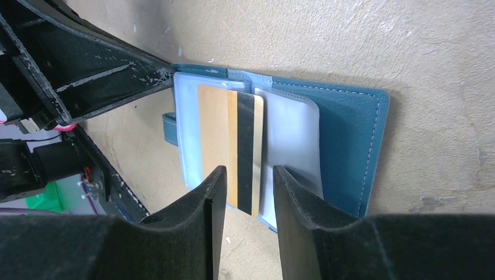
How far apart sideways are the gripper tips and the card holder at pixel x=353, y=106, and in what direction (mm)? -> I'd say 49 mm to the right.
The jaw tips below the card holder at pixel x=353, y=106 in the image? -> Yes.
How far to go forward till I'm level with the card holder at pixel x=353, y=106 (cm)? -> About 0.5 cm, forward only.
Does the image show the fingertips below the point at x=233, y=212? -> No.
